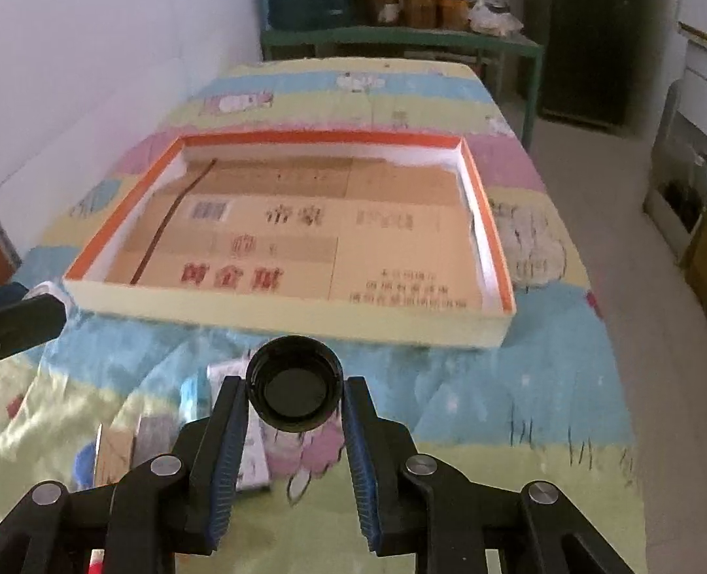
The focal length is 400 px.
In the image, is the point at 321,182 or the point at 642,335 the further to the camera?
the point at 642,335

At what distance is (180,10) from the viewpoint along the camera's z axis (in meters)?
0.529

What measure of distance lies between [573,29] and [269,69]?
175.4 cm

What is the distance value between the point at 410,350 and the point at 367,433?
14.6 cm

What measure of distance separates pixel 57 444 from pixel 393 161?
0.374 meters

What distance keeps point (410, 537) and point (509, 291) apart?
0.606ft

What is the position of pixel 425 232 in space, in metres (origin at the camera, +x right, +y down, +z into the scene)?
(0.056, -0.042, 0.309)

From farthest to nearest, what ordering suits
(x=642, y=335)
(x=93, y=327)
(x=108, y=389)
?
(x=642, y=335) > (x=93, y=327) > (x=108, y=389)

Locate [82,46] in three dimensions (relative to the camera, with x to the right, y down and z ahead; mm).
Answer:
(-305, -286, 330)

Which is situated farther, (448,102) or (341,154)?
(448,102)

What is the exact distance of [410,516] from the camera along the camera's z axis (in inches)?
2.76

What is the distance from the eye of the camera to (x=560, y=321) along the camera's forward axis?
0.253 metres

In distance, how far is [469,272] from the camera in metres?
0.283

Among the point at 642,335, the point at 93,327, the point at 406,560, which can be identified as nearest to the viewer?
the point at 406,560

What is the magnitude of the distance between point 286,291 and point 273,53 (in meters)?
1.018

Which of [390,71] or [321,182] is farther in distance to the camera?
[390,71]

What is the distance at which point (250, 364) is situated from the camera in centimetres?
12.0

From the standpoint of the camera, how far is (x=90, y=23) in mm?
330

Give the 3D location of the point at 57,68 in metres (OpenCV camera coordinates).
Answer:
(-0.310, -0.240, 0.300)

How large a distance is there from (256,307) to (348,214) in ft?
0.415

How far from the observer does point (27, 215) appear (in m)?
0.299

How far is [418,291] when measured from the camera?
27.0cm

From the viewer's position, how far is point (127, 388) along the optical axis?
0.213 metres
